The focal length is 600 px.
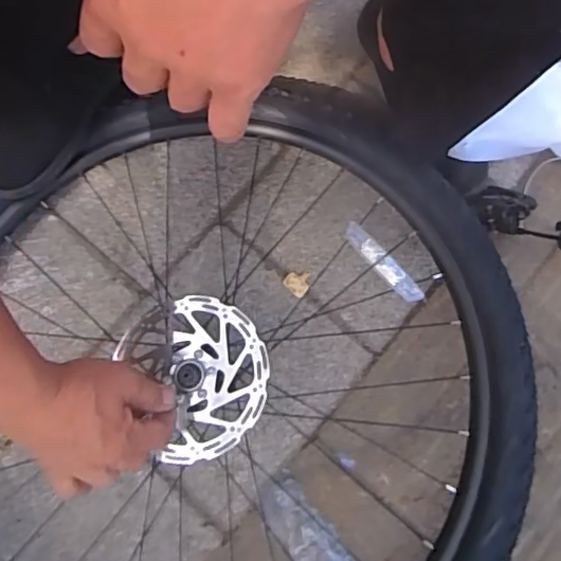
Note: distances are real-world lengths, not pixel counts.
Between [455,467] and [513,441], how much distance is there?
0.113 m

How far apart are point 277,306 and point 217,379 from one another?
0.128 meters

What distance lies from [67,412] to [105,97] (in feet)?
1.220

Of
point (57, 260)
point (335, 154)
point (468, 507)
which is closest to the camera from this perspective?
point (468, 507)

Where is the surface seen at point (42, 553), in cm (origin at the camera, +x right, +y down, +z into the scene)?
(-25.0, 28.3, 69.9)

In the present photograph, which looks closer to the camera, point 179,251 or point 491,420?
point 491,420

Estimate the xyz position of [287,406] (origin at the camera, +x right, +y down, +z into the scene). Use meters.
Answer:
(0.010, 0.137, 0.694)

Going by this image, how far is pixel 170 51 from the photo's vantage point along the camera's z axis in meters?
0.270

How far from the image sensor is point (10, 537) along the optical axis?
0.699 meters

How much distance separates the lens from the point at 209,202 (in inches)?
28.94

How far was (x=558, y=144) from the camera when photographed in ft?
2.176

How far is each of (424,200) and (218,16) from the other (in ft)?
1.427

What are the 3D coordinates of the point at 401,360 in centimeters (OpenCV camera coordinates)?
(14.1, 8.8, 69.6)

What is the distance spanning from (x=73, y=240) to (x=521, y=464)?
1.808ft

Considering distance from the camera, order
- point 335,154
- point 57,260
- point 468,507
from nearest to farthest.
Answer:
point 468,507 < point 335,154 < point 57,260

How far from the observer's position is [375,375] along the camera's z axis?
2.294 feet

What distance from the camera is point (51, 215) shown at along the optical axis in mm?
752

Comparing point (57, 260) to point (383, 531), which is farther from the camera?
point (57, 260)

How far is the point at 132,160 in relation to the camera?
0.740 meters

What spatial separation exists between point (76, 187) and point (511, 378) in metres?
0.546

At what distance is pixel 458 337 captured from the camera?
26.88 inches

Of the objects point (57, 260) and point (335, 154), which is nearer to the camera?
point (335, 154)

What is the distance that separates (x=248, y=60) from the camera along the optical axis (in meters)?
0.264
